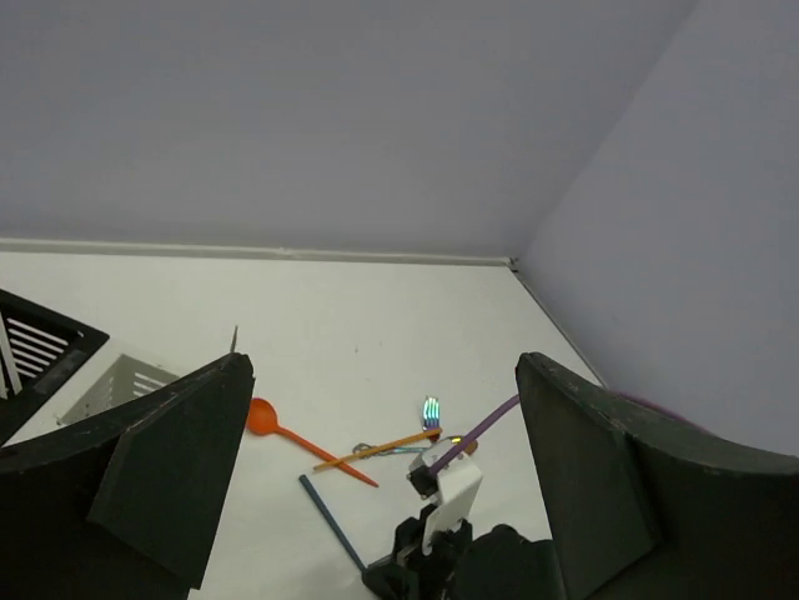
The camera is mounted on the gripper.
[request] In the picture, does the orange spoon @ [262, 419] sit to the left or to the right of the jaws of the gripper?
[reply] left
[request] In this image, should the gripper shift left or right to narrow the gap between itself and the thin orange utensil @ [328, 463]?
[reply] left
